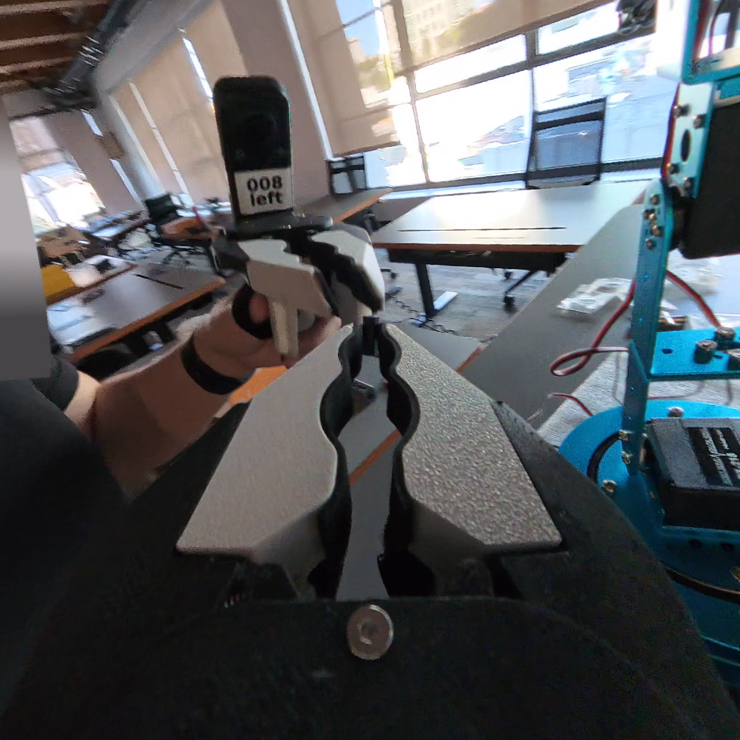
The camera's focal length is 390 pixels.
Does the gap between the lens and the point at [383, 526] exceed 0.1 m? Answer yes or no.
Yes.
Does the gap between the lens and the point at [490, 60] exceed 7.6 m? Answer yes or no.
No.
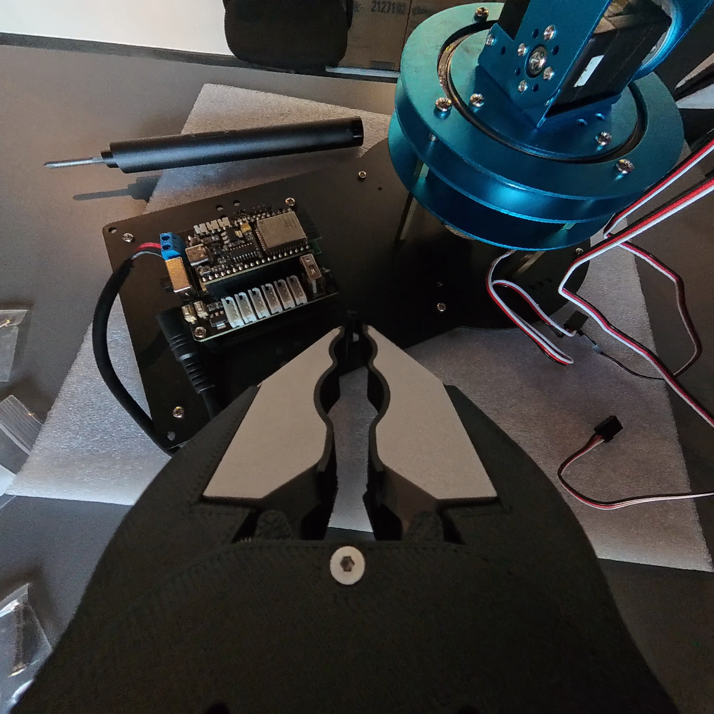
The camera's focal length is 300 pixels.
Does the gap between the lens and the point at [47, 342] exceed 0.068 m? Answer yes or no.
Yes.
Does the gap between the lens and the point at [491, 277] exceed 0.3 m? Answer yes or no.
No.
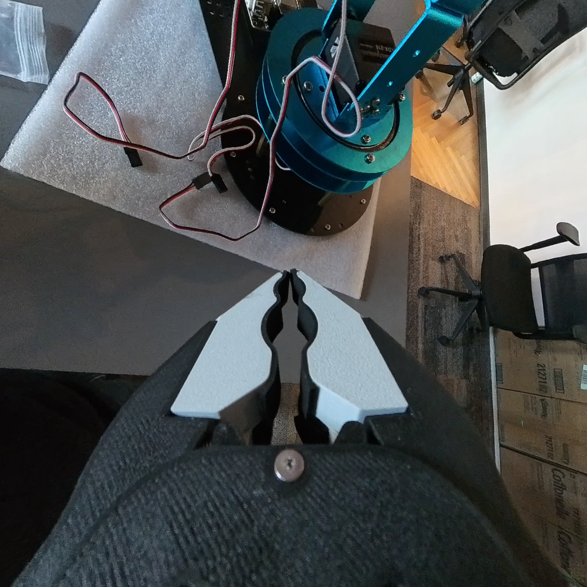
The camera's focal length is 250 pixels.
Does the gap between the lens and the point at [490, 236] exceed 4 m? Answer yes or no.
No.
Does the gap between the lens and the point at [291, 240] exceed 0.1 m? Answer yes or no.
Yes.
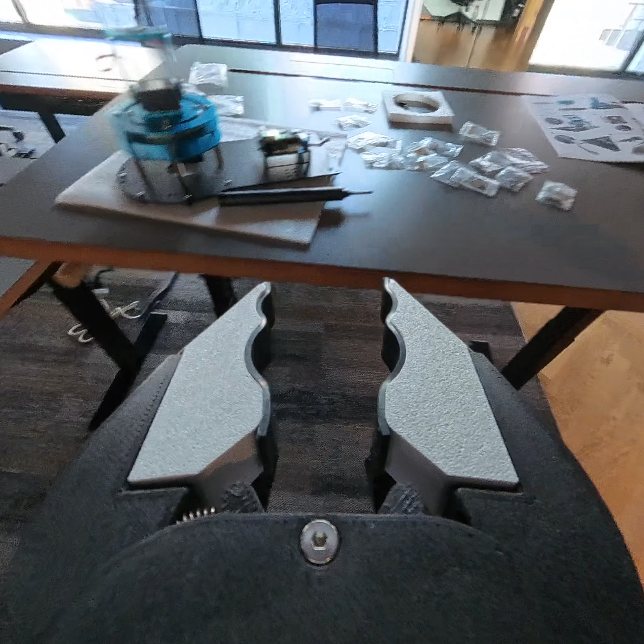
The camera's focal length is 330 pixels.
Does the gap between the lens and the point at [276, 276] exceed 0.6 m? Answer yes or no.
No.
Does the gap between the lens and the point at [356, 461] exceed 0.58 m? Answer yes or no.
Yes.
